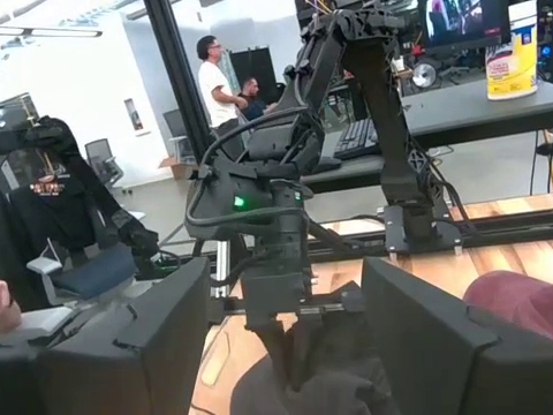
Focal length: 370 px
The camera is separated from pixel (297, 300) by 339 millimeters.
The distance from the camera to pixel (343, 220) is 896 millimeters.
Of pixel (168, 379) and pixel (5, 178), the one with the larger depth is pixel (5, 178).
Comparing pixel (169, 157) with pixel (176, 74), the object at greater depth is pixel (169, 157).
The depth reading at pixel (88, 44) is 4816 millimeters.
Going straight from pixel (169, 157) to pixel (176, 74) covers 4920 millimeters.
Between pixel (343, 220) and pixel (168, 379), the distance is 847 millimeters.
